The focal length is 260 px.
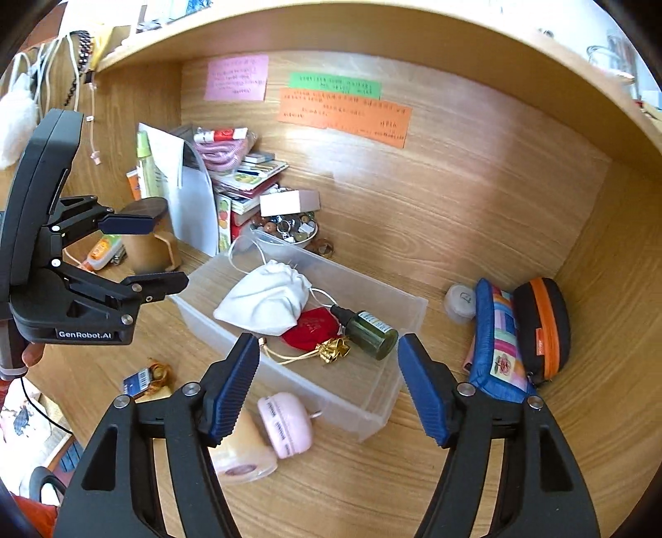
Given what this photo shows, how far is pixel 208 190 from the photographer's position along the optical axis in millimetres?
334

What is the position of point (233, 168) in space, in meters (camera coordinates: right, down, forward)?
(-0.144, -0.164, 0.349)

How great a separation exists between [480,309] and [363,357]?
0.189 meters

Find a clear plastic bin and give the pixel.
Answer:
(372, 418)

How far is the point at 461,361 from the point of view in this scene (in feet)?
1.032

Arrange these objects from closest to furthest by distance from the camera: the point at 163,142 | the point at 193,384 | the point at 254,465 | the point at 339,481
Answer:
the point at 193,384 < the point at 254,465 < the point at 339,481 < the point at 163,142

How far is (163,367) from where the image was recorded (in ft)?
0.761

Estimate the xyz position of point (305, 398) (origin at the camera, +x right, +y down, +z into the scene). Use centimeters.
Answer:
(-2.0, 11.6, 22.1)

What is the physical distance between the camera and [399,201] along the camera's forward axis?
0.369 m

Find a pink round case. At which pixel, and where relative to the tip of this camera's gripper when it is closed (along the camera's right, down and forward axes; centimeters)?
(286,426), offset (-3.4, 8.6, 5.1)

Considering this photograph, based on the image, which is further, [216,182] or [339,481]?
[216,182]

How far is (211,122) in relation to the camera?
1.325 ft

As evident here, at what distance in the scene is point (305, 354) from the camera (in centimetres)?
28.5

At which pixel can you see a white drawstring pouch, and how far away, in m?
[269, 298], 0.297 m

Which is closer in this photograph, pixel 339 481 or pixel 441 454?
pixel 339 481

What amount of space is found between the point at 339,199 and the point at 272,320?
231mm

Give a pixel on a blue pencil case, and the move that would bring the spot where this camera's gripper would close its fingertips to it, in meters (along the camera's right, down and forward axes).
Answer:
[496, 331], offset (0.221, 0.037, 0.148)

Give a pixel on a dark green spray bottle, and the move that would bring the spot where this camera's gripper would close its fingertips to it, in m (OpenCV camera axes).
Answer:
[368,331], offset (0.045, 0.027, 0.154)

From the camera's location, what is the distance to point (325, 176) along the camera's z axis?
1.295ft

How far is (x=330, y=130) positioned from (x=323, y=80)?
8.3 centimetres

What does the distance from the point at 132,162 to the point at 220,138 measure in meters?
0.210

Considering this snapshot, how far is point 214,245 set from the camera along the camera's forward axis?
400mm
